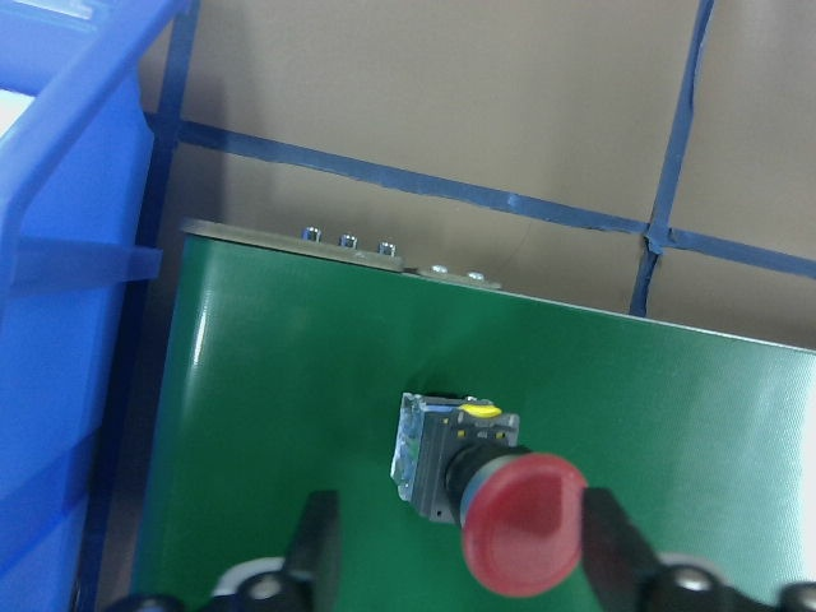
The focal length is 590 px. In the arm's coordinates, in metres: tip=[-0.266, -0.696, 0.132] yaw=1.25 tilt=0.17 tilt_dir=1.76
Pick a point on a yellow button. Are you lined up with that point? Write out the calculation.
Yellow button: pixel (477, 411)
Spot straight below the gripper: (444, 496)
Gap right in the image ≈ 0.015 m
Gap up in the image ≈ 0.023 m
Image right, in the arm's axes = (cos(yaw), sin(yaw)) = (cos(1.25), sin(1.25)) = (0.315, 0.949)
Image up, in the arm's axes = (-sin(yaw), cos(yaw)) = (-0.949, 0.315)
Move = gap right × image right + gap up × image up = 0.015 × (0.315, 0.949) + 0.023 × (-0.949, 0.315) = (-0.017, 0.021) m
Goal = tip + move = (-0.266, -0.696) + (-0.017, 0.021) = (-0.283, -0.675) m
Distance to move = √((-0.017)² + 0.021²) = 0.027 m
Lined up (within 0.02 m)? 0.027 ≥ 0.02, so no
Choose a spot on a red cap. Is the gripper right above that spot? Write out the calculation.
Red cap: pixel (523, 522)
Spot straight below the gripper: (444, 496)
Gap right in the image ≈ 0.019 m
Gap up in the image ≈ -0.002 m
Image right, in the arm's axes = (cos(yaw), sin(yaw)) = (cos(1.25), sin(1.25)) = (0.315, 0.949)
Image up, in the arm's axes = (-sin(yaw), cos(yaw)) = (-0.949, 0.315)
Move = gap right × image right + gap up × image up = 0.019 × (0.315, 0.949) + (-0.002) × (-0.949, 0.315) = (0.008, 0.017) m
Goal = tip + move = (-0.266, -0.696) + (0.008, 0.017) = (-0.258, -0.679) m
Distance to move = √(0.008² + 0.017²) = 0.019 m
Lined up (within 0.02 m)? 0.019 < 0.02, so yes
